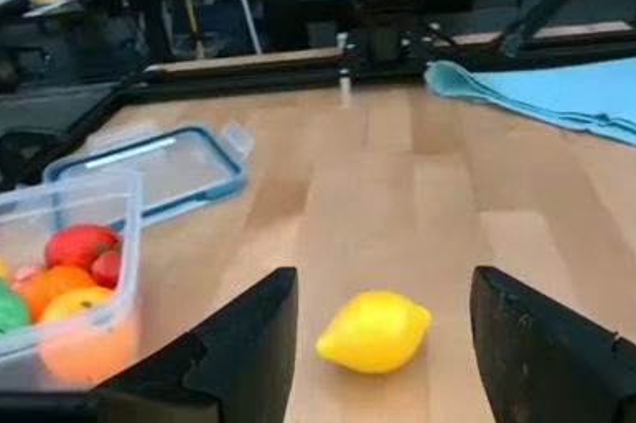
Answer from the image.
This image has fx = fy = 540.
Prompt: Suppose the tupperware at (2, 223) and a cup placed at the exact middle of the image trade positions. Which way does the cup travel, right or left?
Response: left

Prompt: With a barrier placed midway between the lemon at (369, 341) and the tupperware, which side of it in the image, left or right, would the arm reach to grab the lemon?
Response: right

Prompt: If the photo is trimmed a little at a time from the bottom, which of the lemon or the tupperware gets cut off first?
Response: the lemon

